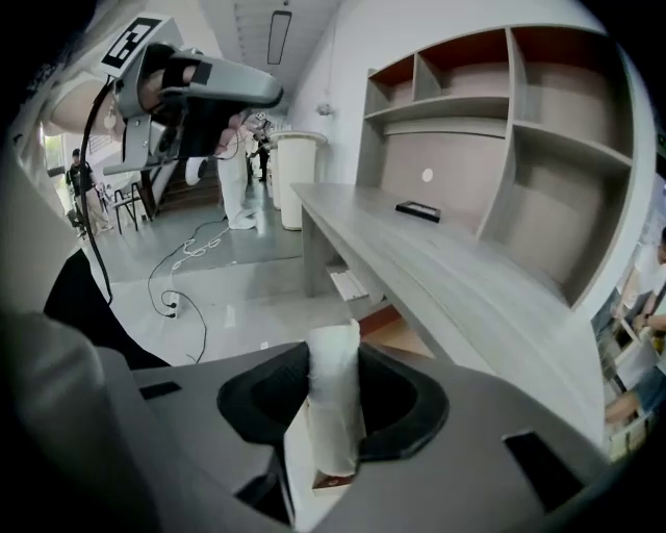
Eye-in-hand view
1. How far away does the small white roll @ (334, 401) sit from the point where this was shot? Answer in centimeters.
8.9
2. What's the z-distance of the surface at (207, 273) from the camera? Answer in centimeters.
75.3
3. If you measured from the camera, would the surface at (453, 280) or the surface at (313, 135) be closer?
surface at (453, 280)
